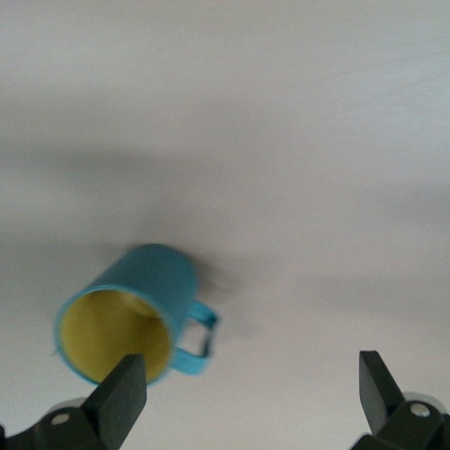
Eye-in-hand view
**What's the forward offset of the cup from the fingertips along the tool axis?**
15.9cm

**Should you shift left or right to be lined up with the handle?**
Left

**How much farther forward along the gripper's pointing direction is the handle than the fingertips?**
13.7cm

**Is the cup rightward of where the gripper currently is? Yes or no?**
No

